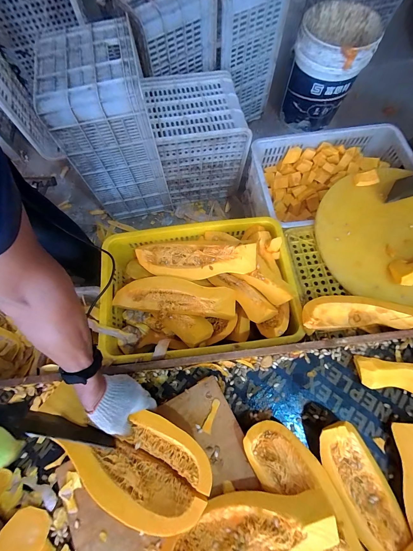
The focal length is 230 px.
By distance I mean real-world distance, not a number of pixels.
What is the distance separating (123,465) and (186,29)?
119.3cm

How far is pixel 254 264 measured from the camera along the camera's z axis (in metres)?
0.614

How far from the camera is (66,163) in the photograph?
1.146 m

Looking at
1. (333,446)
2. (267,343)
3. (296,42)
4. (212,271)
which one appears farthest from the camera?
(296,42)

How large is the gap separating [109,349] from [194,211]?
26.26 inches

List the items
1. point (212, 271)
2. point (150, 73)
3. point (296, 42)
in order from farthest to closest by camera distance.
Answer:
1. point (296, 42)
2. point (150, 73)
3. point (212, 271)

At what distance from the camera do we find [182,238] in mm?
735

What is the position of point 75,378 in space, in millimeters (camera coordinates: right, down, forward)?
(-213, 167, 378)

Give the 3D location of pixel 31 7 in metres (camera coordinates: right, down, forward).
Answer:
(-0.678, -1.036, 0.884)

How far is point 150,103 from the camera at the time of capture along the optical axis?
2.545 ft

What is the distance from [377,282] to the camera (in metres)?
0.631

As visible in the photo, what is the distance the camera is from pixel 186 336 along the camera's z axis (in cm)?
64.0

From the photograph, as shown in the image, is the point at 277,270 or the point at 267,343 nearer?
the point at 267,343

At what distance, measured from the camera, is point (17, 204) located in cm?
23.6

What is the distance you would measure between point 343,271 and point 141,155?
0.694 m

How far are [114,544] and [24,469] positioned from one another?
24.4cm

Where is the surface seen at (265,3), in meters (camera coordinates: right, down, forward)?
(0.192, -0.890, 0.763)

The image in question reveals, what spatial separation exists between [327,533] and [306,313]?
0.370m

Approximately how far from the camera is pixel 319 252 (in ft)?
2.188

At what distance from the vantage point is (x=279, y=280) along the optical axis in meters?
0.622

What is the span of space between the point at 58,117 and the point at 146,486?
0.834 m

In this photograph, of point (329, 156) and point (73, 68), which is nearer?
point (73, 68)
